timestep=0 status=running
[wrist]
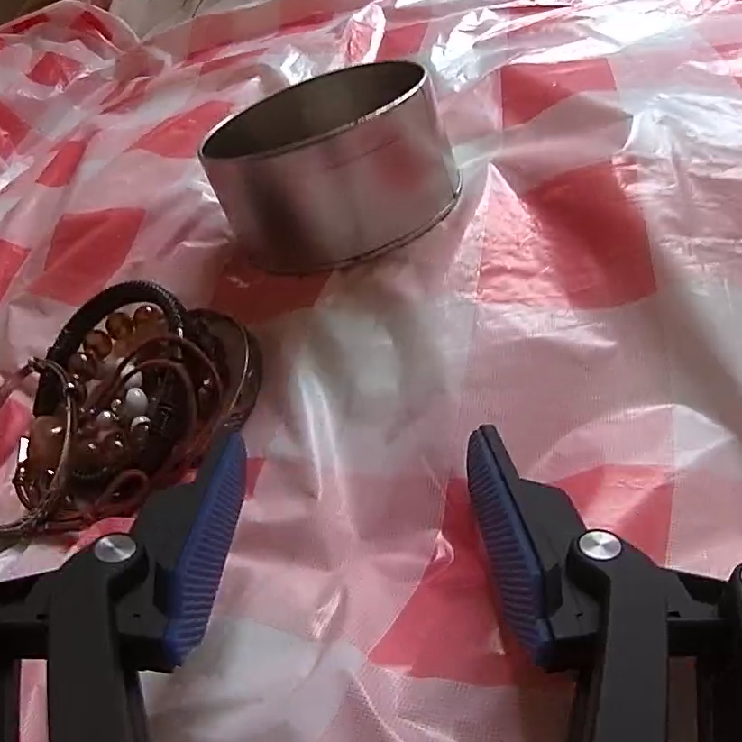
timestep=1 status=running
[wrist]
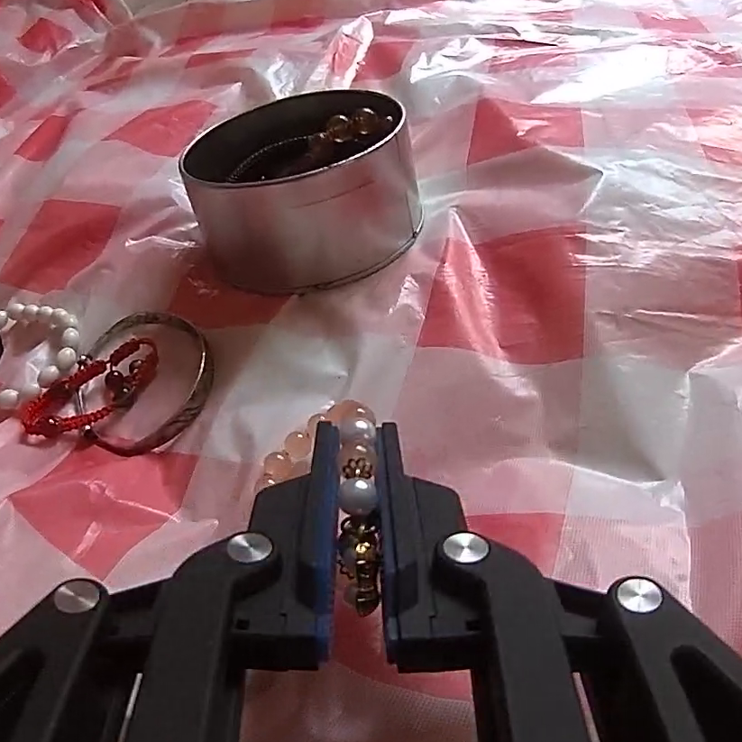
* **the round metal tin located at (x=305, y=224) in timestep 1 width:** 9 centimetres.
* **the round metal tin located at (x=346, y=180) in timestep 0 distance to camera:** 18 centimetres.
